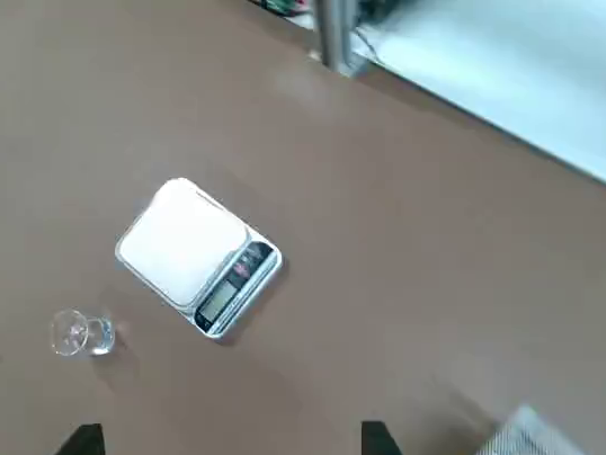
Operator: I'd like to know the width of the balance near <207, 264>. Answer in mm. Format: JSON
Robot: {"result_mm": 196}
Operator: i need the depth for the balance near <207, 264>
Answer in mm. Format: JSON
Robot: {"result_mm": 574}
